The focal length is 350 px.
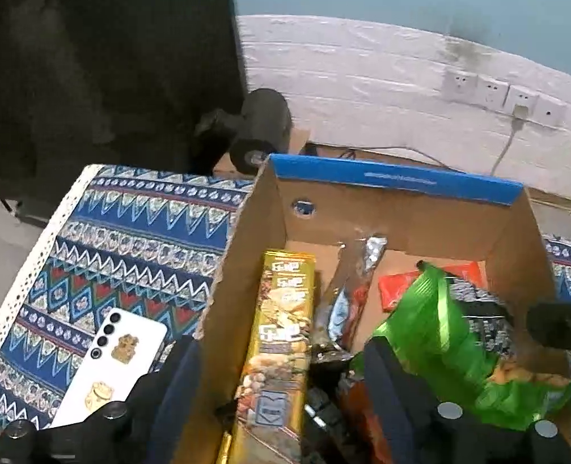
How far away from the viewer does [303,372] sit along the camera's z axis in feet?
0.661

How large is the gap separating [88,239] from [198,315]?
176 mm

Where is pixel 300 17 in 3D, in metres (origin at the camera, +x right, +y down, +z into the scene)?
(0.035, -0.488, 0.687)

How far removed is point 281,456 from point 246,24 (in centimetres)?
84.2

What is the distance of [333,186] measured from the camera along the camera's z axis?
294mm

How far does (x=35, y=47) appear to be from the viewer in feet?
1.044

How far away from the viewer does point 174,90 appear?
0.584 metres

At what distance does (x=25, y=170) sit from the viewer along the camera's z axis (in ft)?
1.686

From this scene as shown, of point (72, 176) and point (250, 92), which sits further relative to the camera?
point (250, 92)

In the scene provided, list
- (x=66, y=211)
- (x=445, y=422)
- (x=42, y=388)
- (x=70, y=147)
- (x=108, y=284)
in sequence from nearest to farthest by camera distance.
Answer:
(x=445, y=422) < (x=42, y=388) < (x=108, y=284) < (x=66, y=211) < (x=70, y=147)

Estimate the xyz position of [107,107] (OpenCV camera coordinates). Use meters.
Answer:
(-0.260, -0.187, 0.445)

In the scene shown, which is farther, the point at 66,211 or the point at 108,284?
the point at 66,211

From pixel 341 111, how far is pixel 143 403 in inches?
34.81

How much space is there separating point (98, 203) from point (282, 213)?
0.242 metres

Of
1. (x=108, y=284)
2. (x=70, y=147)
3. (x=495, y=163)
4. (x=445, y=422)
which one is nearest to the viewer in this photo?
(x=445, y=422)

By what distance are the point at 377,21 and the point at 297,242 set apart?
1.929 ft

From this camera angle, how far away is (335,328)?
0.244 metres

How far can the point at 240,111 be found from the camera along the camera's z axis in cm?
83.4

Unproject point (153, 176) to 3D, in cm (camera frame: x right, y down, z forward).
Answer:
(-16.4, -7.1, 41.4)

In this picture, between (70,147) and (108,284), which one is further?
(70,147)

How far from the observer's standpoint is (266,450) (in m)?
0.162

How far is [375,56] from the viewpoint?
72.0 cm

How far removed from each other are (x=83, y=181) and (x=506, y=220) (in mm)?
509
